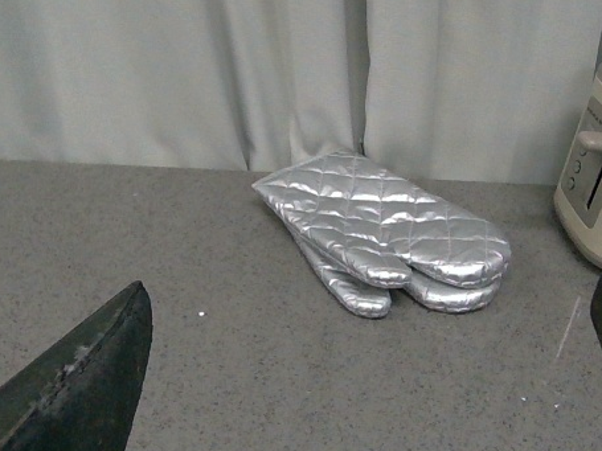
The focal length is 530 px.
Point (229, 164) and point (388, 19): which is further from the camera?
Point (229, 164)
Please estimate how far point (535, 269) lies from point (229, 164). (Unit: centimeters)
Approximately 39.4 cm
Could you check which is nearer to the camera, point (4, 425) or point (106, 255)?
Point (4, 425)
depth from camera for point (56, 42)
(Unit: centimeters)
Approximately 62.1 cm
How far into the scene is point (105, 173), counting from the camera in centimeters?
Approximately 69.2 cm
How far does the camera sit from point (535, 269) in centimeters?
Approximately 54.7 cm
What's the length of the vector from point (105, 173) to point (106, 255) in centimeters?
Approximately 17.5 cm
